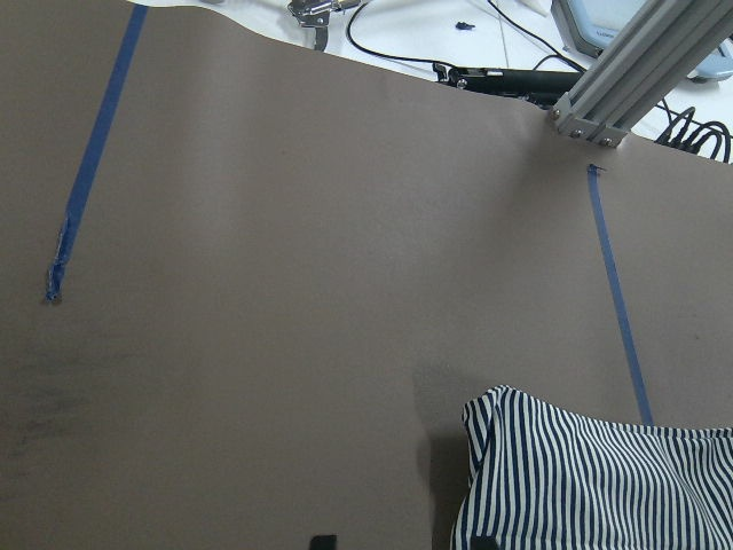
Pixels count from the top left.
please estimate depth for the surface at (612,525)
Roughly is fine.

approx. 0.32 metres

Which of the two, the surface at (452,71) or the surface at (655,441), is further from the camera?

the surface at (452,71)

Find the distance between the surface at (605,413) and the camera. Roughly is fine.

approx. 0.38 metres

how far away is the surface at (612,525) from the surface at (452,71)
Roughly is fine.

approx. 0.46 metres

